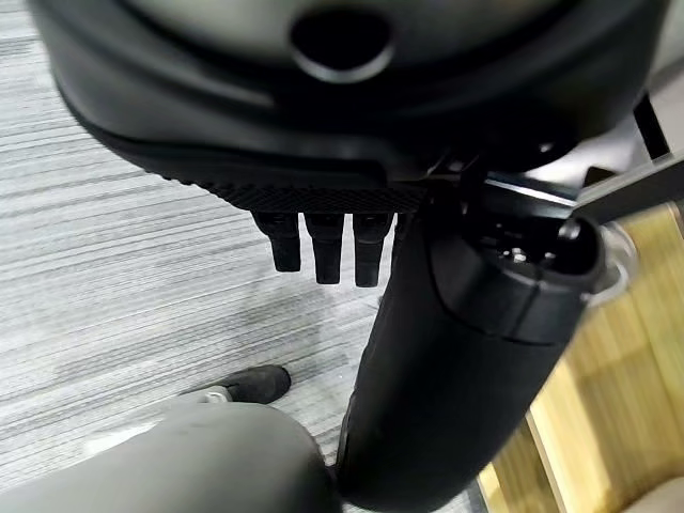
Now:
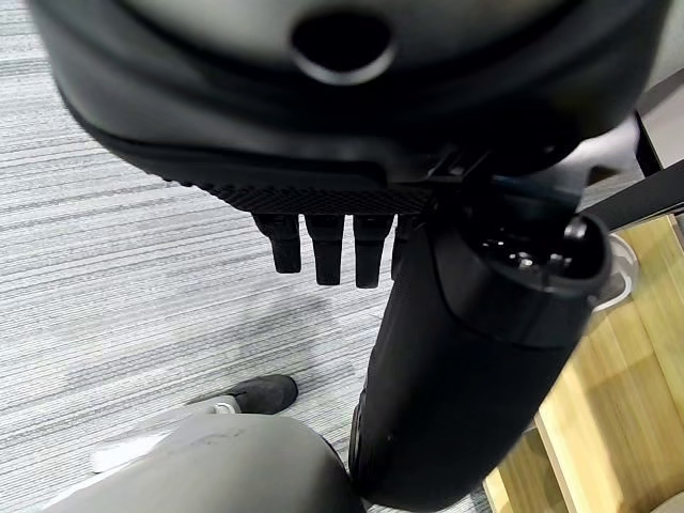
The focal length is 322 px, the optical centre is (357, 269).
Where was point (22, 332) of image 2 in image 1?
[10, 326]
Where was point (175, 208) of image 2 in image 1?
[163, 196]
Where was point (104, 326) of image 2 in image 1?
[92, 318]
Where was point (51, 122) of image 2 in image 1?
[34, 106]
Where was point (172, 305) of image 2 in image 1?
[161, 296]
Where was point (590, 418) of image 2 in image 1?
[581, 408]
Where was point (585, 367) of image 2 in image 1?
[577, 357]
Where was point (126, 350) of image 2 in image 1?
[116, 342]
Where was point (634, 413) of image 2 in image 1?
[625, 402]
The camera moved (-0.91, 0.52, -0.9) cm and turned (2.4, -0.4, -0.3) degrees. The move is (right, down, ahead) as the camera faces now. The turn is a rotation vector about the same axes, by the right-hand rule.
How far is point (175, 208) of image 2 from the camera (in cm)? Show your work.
Match in image 1: (163, 196)
Lens distortion: small
With the camera's turn undone = (163, 196) rotated by (-2.4, 0.4, 0.3) degrees = (168, 209)
Disparity in x = 168 - 175 = -7 px, too small to triangulate
Depth ≈ 54.7 cm
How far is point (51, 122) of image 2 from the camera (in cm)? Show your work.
Match in image 1: (34, 106)
Lens distortion: too large to triangulate
Depth ≈ 52.4 cm
